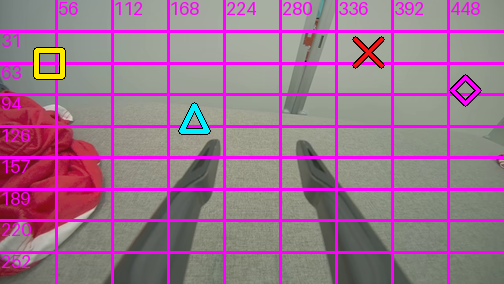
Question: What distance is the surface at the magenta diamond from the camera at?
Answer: 71.7 centimeters

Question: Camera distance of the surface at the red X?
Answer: 62.3 centimeters

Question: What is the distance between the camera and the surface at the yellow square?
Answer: 57.6 centimeters

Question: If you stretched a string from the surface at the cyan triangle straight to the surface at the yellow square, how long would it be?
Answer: 62.8 centimeters

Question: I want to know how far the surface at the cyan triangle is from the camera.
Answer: 32.9 centimeters

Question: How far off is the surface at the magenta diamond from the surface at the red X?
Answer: 47.7 centimeters

